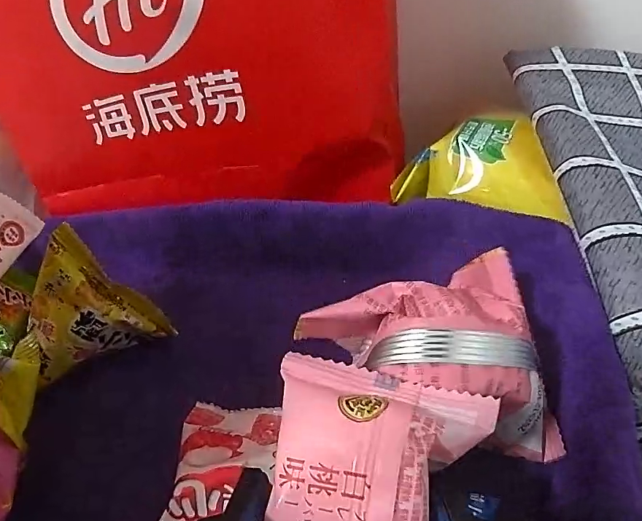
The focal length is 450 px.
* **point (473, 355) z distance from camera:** 118 mm
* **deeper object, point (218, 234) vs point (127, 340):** point (218, 234)
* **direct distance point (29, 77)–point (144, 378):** 180 mm
